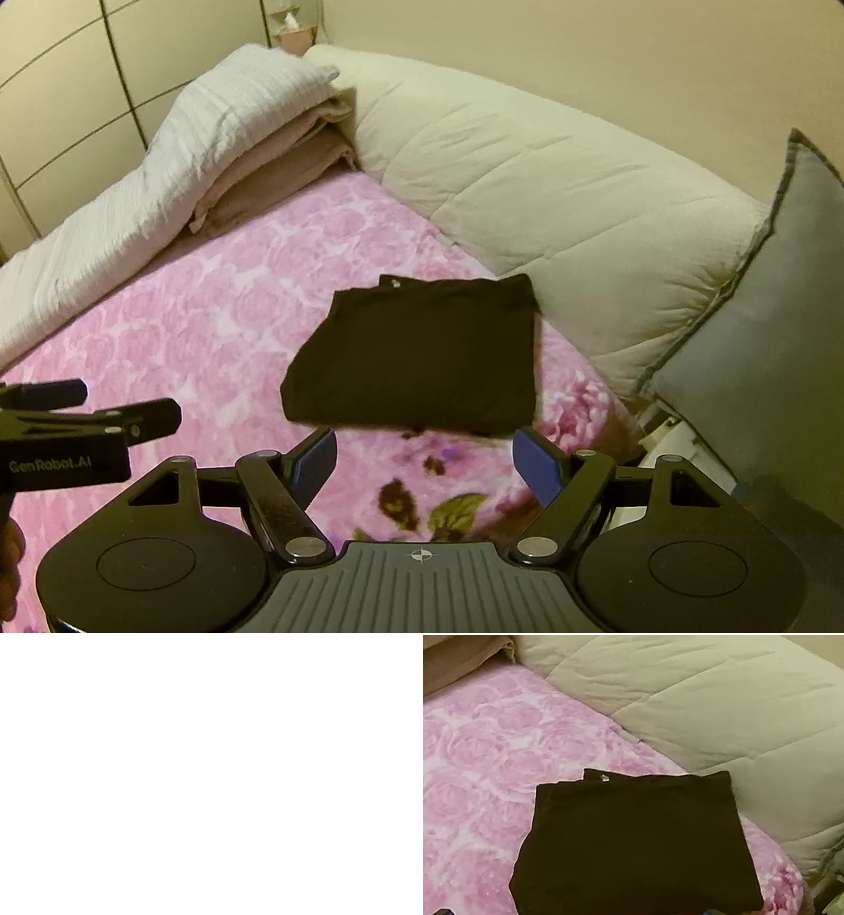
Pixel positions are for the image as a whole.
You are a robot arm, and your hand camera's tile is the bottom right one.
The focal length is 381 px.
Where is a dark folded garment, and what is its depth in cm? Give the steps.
Position in the image: (635, 850)
Edge pixels: (519, 852), (745, 838)
Size in the image = √((745 - 519)² + (852 - 838)²) = 226 px
True size ≈ 32.3 cm
Distance = focal length · true size / size in the image = 381 · 32.3 / 226 = 54.5 cm
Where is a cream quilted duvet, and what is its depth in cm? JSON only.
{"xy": [689, 663], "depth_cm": 57.6}
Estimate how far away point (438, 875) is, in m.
0.508
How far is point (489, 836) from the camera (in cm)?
56.1
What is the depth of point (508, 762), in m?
0.672
